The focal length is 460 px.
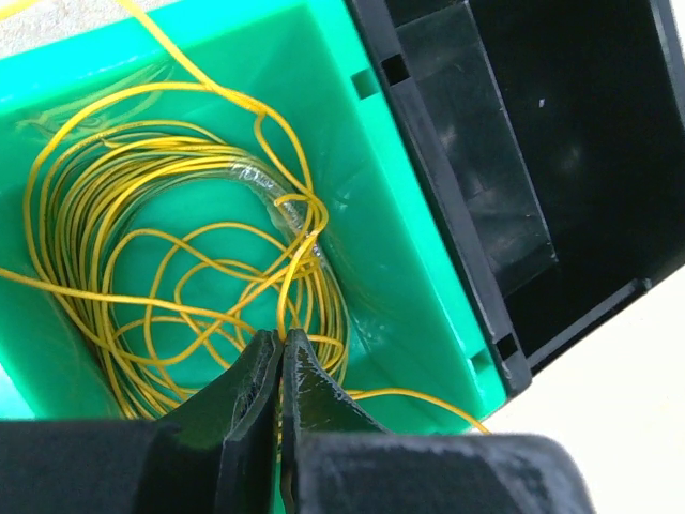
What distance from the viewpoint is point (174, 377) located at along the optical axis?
176mm

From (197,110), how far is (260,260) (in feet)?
0.21

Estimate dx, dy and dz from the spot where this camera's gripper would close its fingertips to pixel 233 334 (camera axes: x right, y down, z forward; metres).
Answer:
(-0.025, 0.005, 0.038)

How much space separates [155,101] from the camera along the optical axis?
136 millimetres

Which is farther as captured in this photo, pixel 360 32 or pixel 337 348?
pixel 337 348

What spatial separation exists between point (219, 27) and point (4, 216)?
0.09 meters

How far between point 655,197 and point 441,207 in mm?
121

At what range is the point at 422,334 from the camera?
0.515 feet

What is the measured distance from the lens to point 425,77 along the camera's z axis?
0.22 m

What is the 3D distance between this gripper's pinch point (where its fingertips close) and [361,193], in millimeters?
52

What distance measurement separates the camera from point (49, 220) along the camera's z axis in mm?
148

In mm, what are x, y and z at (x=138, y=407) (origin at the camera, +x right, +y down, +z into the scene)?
(-74, 55, 161)

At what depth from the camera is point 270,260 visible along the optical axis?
0.19 metres

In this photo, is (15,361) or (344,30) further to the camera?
(344,30)

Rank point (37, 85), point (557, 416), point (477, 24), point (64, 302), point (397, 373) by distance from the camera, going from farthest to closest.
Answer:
point (557, 416) > point (477, 24) > point (397, 373) > point (64, 302) > point (37, 85)

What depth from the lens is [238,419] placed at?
0.247ft

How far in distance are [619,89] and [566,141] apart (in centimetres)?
3.4

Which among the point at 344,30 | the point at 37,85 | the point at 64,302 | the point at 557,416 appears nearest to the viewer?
the point at 37,85

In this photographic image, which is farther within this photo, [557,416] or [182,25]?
[557,416]

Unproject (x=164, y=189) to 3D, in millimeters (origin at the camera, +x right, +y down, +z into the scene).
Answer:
(-67, -26, 169)

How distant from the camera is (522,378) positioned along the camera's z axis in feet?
0.49

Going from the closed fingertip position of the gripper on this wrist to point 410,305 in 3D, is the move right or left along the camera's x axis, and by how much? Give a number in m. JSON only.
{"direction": "right", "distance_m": 0.041}

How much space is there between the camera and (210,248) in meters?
0.18

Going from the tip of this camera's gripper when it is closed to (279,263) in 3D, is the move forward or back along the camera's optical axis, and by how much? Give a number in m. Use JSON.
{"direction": "forward", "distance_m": 0.045}

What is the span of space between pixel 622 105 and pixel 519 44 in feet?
0.17

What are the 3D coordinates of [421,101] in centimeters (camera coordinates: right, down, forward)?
(2.2, -4.3, 13.0)

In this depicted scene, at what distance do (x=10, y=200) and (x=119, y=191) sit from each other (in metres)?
0.03
